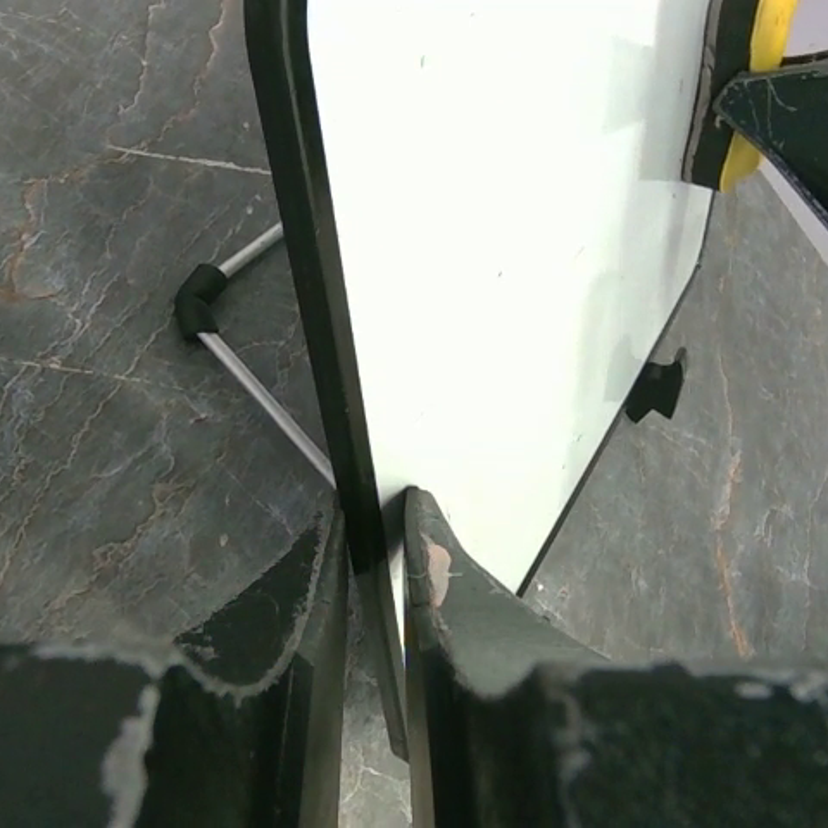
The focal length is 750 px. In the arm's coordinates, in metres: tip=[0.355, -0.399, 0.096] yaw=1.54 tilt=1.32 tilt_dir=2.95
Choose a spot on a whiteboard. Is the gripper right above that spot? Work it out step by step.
Whiteboard: pixel (508, 107)
Where the gripper would land: (223, 577)
Offset right in the image ~ -0.002 m
Offset up in the image ~ 0.062 m
Image right, in the arm's axes = (cos(yaw), sin(yaw)) = (cos(1.54), sin(1.54)) = (0.031, 1.000)
Image up, in the arm's axes = (-sin(yaw), cos(yaw)) = (-1.000, 0.031)
Move = offset right * image right + offset up * image up = -0.002 * (0.031, 1.000) + 0.062 * (-1.000, 0.031) = (-0.062, 0.000) m
Target = tip + move = (0.355, -0.399) + (-0.062, 0.000) = (0.293, -0.399) m
Distance to move = sqrt((-0.062)**2 + 0.000**2) = 0.062 m
Lined up (within 0.02 m)? 0.062 >= 0.02, so no
